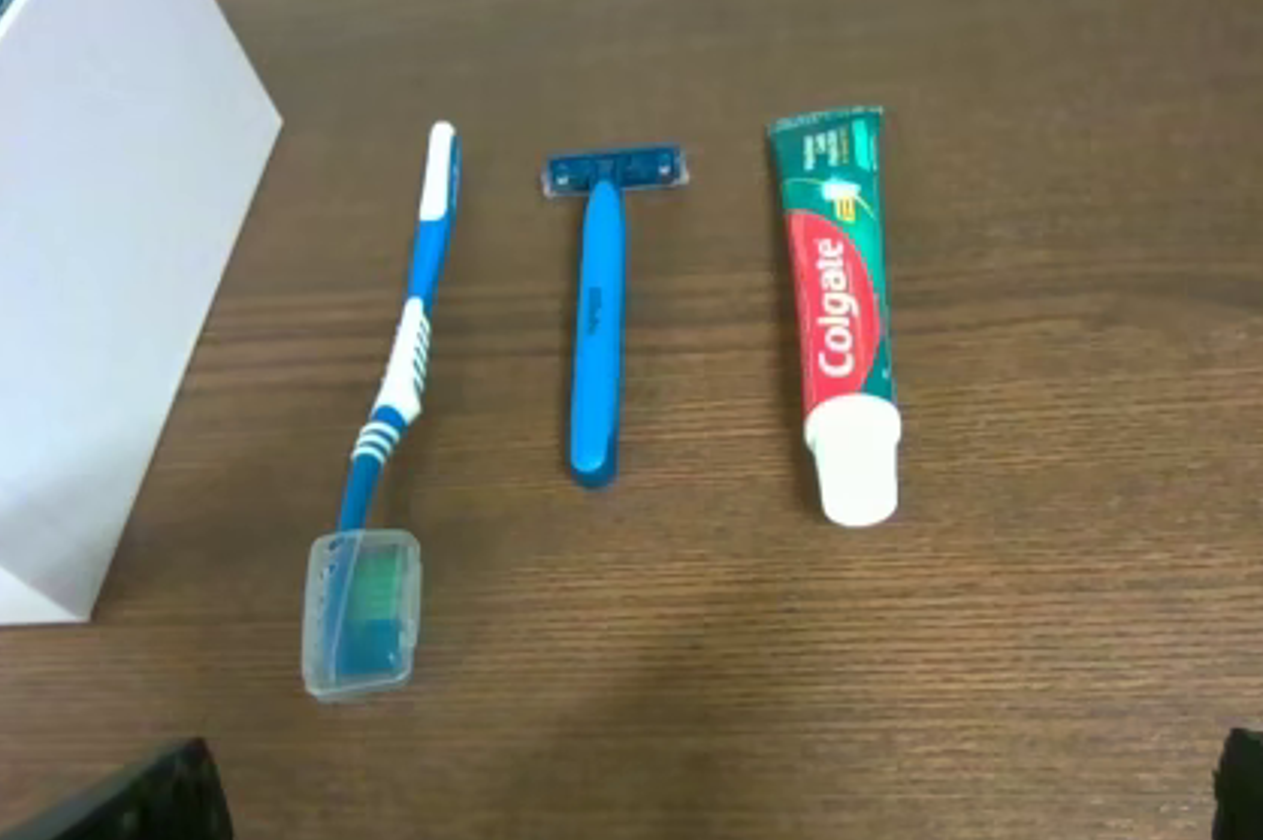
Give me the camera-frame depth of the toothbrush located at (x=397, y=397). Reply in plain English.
From where the picture was taken, the toothbrush located at (x=397, y=397) is about 25.0 centimetres away.
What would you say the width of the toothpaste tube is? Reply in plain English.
Measured across, the toothpaste tube comes to 2.1 centimetres.
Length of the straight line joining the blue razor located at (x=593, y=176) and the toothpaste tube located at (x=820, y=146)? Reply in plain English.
The toothpaste tube located at (x=820, y=146) lies at a distance from the blue razor located at (x=593, y=176) of about 6.9 centimetres.
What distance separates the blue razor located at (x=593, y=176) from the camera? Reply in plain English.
From the lens, the blue razor located at (x=593, y=176) is about 29.9 centimetres away.
